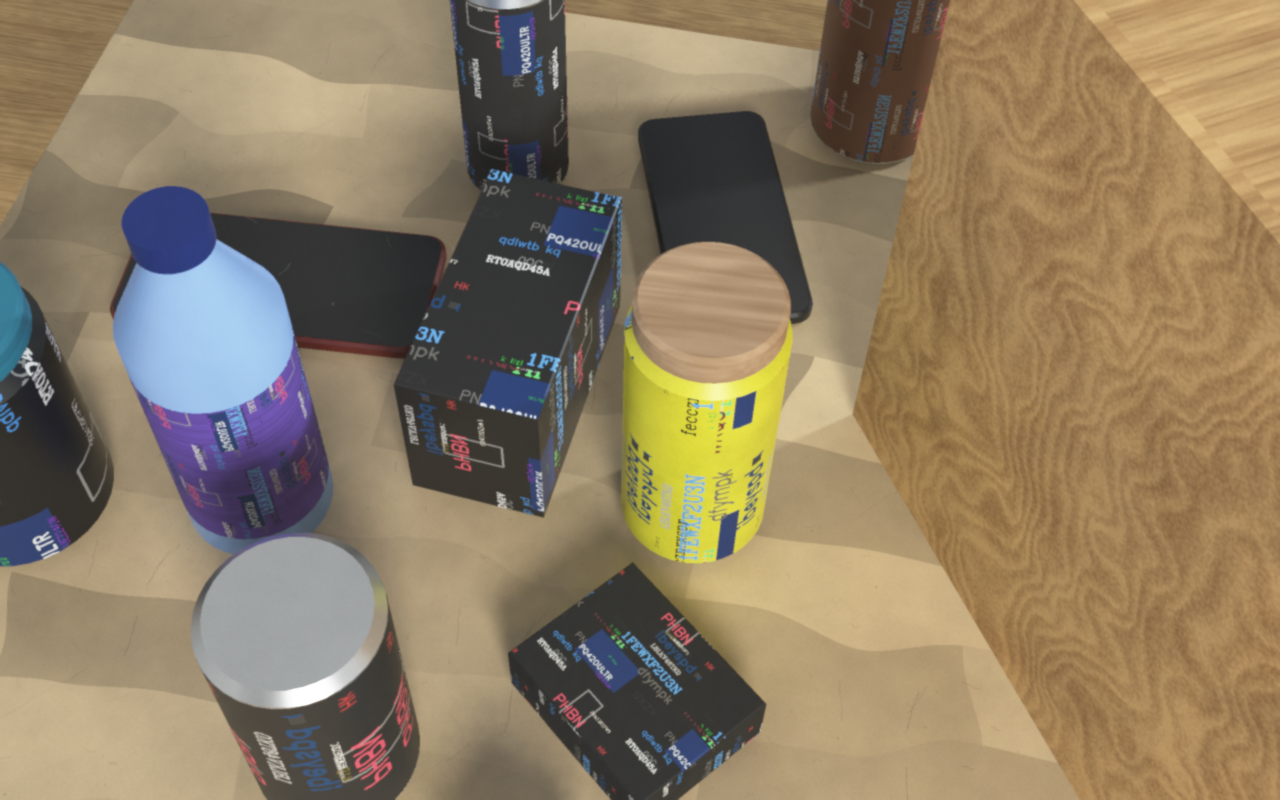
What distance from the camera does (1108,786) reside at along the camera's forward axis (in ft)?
1.907

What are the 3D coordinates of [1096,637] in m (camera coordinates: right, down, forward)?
(0.166, 0.086, 0.554)

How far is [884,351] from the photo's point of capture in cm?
65.7

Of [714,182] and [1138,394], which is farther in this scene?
[714,182]

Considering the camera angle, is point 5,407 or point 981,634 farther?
point 981,634

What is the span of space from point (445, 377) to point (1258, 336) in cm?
32.5

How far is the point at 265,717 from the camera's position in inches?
19.92

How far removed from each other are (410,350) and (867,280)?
0.815 ft

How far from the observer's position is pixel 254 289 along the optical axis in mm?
566

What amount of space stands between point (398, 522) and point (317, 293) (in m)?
0.133

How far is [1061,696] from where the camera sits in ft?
1.956

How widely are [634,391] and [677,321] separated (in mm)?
41

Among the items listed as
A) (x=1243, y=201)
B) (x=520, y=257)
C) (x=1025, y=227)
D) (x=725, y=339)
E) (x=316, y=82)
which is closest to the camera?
(x=1243, y=201)

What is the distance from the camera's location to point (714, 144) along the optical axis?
2.633 ft

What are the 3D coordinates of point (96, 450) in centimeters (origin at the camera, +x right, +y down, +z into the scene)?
(-23.3, 2.2, 65.5)

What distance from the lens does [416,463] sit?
670 mm

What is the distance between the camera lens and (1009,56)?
49.0 centimetres
